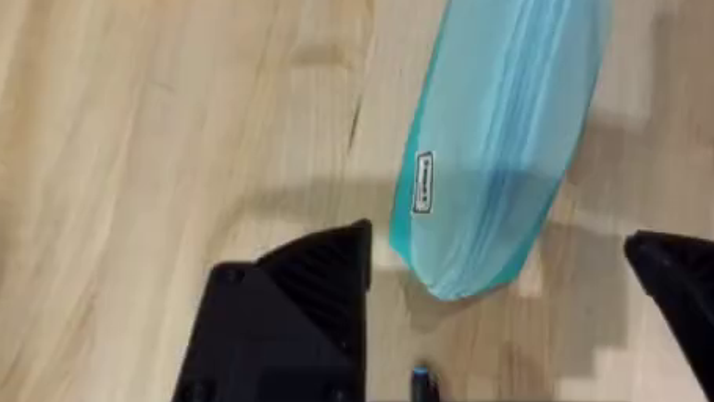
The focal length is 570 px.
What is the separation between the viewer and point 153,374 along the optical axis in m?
0.34

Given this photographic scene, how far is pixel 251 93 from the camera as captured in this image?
1.175 feet

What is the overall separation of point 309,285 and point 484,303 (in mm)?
190

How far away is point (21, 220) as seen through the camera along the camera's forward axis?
0.36 m

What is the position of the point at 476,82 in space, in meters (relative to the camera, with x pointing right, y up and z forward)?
(0.057, 0.056, 0.270)

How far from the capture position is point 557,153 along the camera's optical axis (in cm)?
28.6

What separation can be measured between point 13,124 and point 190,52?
12.3 cm

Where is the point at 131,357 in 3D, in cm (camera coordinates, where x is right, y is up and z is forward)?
(-13.5, -9.4, 34.6)

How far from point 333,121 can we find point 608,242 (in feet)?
0.58

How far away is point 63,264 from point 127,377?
81 millimetres

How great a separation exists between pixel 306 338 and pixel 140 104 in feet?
0.90

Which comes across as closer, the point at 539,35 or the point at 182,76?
the point at 539,35

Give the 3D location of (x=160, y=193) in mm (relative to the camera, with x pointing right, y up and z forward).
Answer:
(-121, 4, 356)

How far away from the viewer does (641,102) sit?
1.095 feet

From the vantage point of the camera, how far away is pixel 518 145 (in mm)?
252

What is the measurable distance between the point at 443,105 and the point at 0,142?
283mm

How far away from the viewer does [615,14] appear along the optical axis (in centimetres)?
34.2

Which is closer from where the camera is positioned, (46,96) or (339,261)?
(339,261)

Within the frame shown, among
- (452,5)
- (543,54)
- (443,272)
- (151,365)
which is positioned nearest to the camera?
(543,54)

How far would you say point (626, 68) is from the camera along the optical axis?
0.34 meters

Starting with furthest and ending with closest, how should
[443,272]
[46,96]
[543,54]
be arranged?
[46,96], [443,272], [543,54]

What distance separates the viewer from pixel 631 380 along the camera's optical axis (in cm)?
31.6

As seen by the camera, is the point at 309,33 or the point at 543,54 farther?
the point at 309,33
